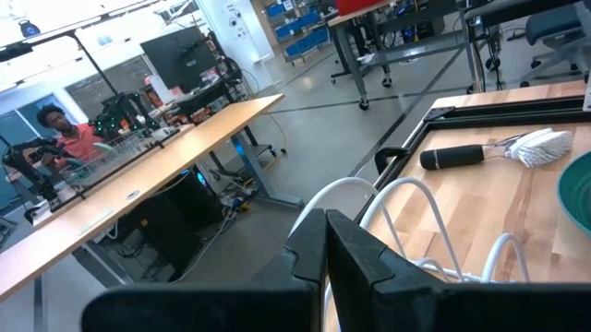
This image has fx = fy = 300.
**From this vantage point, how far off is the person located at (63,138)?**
235 cm, roughly.

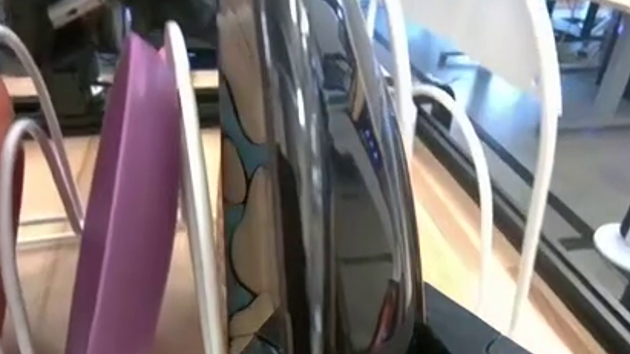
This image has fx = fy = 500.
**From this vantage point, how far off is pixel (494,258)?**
38 cm, roughly.

